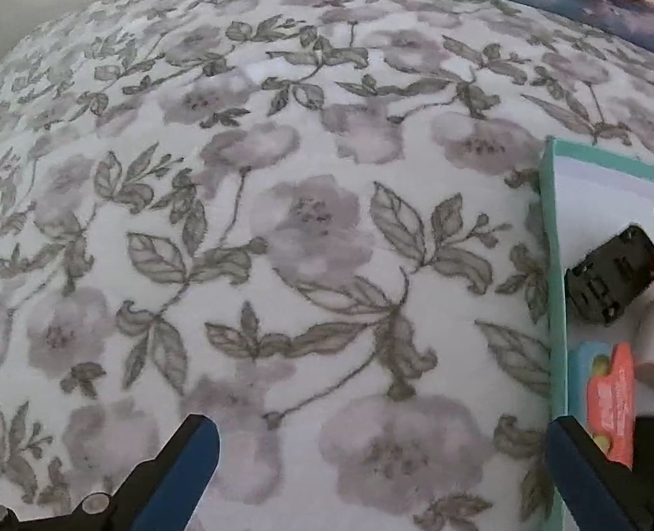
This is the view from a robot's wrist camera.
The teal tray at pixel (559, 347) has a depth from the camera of 15.6 centimeters.
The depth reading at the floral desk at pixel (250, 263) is 21.6 centimeters.
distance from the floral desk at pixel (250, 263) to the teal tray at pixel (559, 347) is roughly 16.2 centimeters
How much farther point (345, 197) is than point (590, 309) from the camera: 7.1 centimeters.
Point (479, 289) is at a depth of 19.6 centimeters.
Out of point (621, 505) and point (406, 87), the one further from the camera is point (406, 87).
